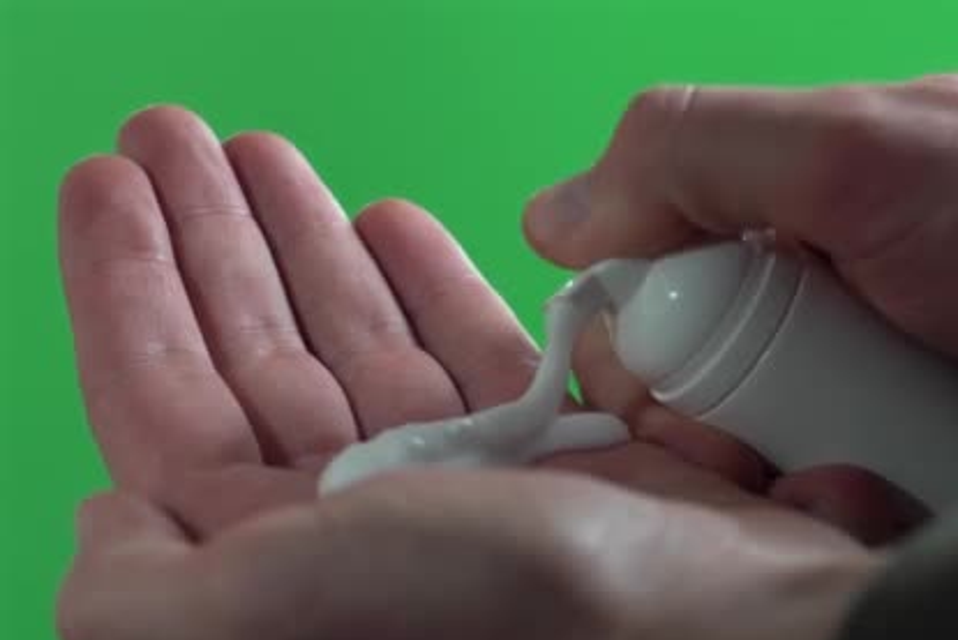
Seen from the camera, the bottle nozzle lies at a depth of 0.659 m.
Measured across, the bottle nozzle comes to 0.012 m.
